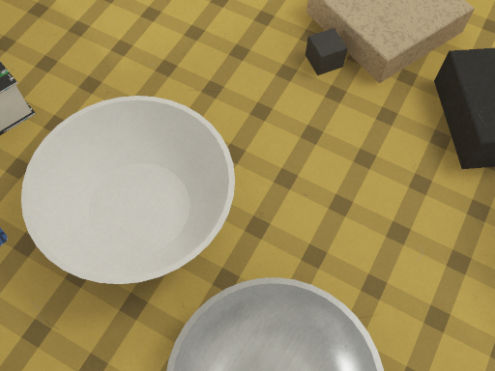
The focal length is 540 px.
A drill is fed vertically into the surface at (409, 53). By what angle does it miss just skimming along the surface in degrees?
1

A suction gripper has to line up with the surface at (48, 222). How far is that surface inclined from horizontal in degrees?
60

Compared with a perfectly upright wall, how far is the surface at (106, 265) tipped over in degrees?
40

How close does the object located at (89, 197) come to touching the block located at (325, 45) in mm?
92

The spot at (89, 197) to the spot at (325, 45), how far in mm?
172

